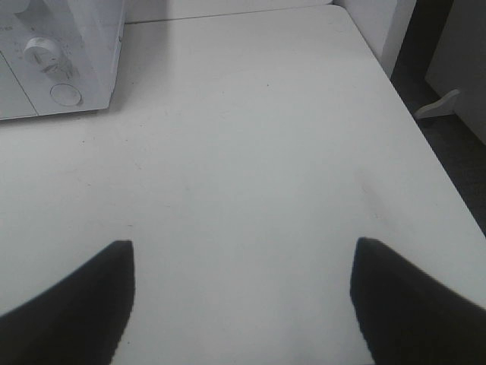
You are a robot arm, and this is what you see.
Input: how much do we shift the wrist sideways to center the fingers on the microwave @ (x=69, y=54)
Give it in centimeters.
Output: Left: 19.4 centimeters
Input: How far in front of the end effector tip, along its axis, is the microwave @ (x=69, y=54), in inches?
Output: 14.3 inches
